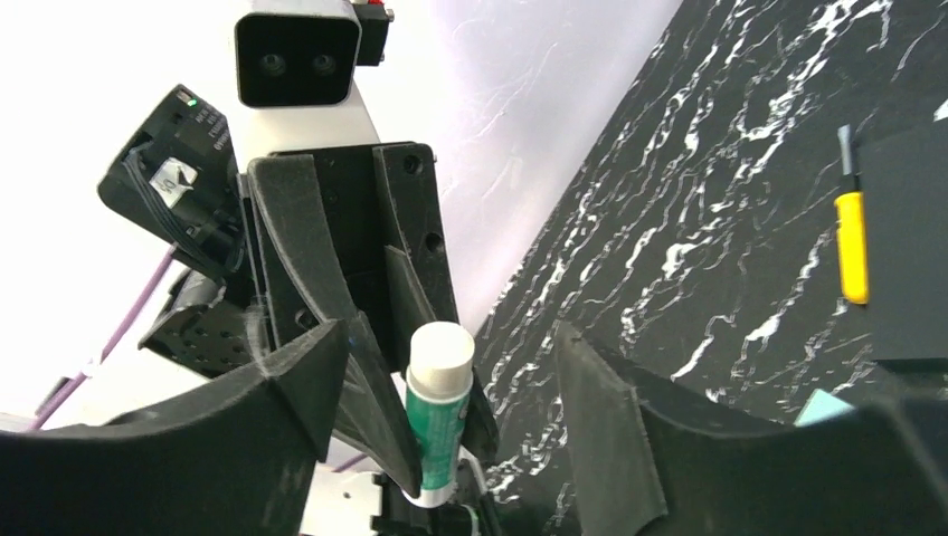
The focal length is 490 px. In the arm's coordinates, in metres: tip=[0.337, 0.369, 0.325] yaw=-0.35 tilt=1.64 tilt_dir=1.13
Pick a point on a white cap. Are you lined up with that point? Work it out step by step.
White cap: at (443, 341)
Spot straight below the gripper: (910, 522)
Offset right in the picture: about 0.008 m, ignoring height (the point only appears left of the landing spot because of the viewpoint)
Offset up in the picture: about -0.012 m, ignoring height (the point only appears above the landing spot because of the viewpoint)
Picture right, in the arm's axes = (cos(yaw), sin(yaw)) = (cos(-0.35), sin(-0.35)) = (0.939, -0.343)
Picture up, in the arm's axes = (-sin(yaw), cos(yaw)) = (0.343, 0.939)
Move = offset right * picture right + offset up * picture up = 0.008 * (0.939, -0.343) + (-0.012) * (0.343, 0.939) = (0.003, -0.014) m
Goal = tip + move = (0.337, 0.369) + (0.003, -0.014) = (0.340, 0.355) m
Distance to move = sqrt(0.003^2 + (-0.014)^2) = 0.014 m
Lined up (within 0.02 m)? 0.014 < 0.02, so yes
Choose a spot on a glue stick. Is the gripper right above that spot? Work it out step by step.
Glue stick: at (439, 376)
Spot straight below the gripper: (910, 522)
Offset right in the picture: about 0.005 m, ignoring height (the point only appears left of the landing spot because of the viewpoint)
Offset up in the picture: about -0.022 m, ignoring height (the point only appears above the landing spot because of the viewpoint)
Picture right, in the arm's axes = (cos(yaw), sin(yaw)) = (cos(-0.35), sin(-0.35)) = (0.939, -0.343)
Picture up, in the arm's axes = (-sin(yaw), cos(yaw)) = (0.343, 0.939)
Move = offset right * picture right + offset up * picture up = 0.005 * (0.939, -0.343) + (-0.022) * (0.343, 0.939) = (-0.003, -0.022) m
Goal = tip + move = (0.337, 0.369) + (-0.003, -0.022) = (0.334, 0.347) m
Distance to move = sqrt((-0.003)^2 + (-0.022)^2) = 0.022 m
Lined up (within 0.02 m)? 0.022 >= 0.02, so no
